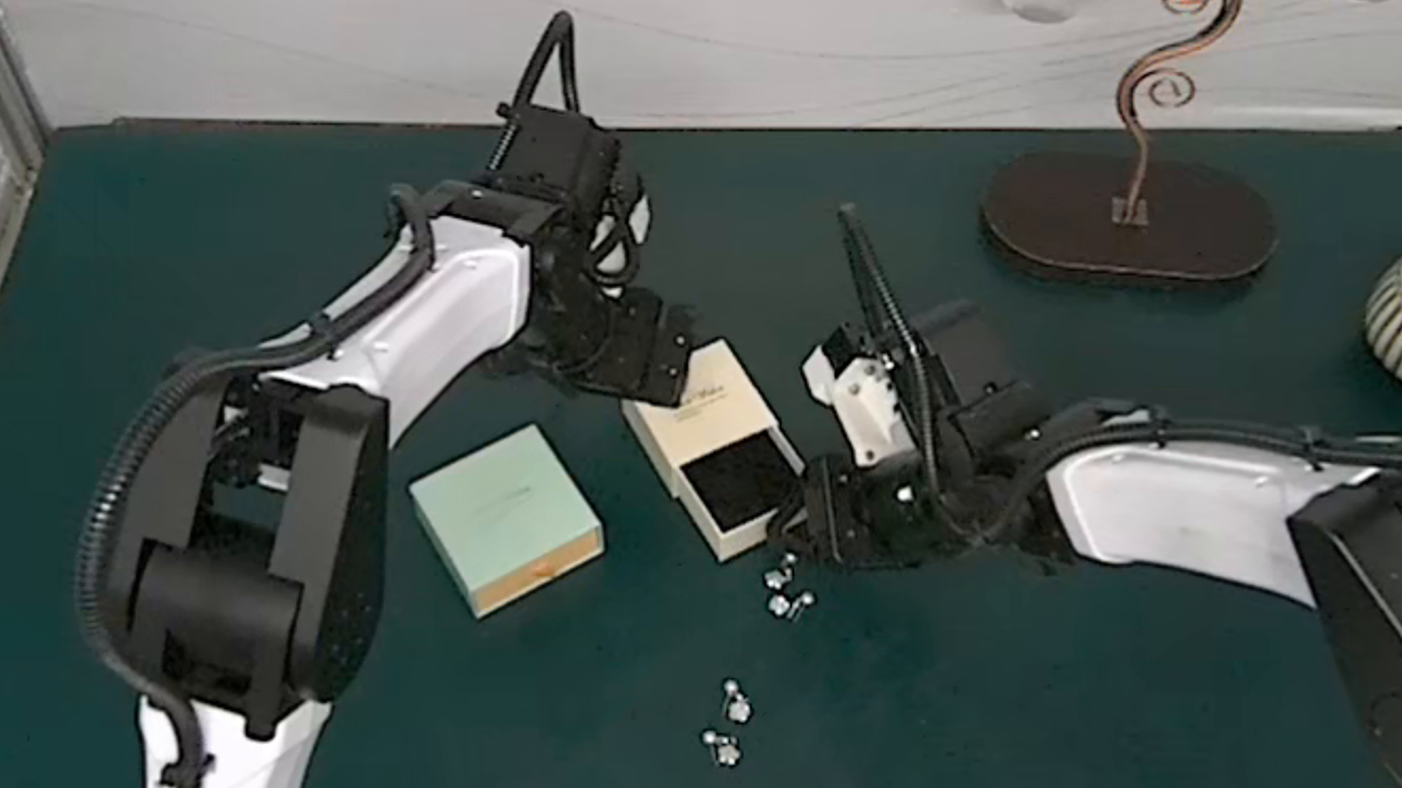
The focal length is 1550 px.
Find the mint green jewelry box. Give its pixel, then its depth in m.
(511, 515), 0.977 m
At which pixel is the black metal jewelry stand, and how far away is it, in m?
(1127, 217), 1.169 m
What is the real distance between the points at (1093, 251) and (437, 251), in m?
0.612
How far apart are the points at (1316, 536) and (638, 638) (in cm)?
51.3
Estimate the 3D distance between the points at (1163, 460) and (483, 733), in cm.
45.6
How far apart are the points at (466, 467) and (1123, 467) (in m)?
0.445
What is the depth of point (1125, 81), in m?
1.073
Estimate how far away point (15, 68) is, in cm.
120.1
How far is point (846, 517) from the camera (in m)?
0.888
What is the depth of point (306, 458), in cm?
59.7
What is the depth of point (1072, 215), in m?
1.175
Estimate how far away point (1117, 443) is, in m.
0.692
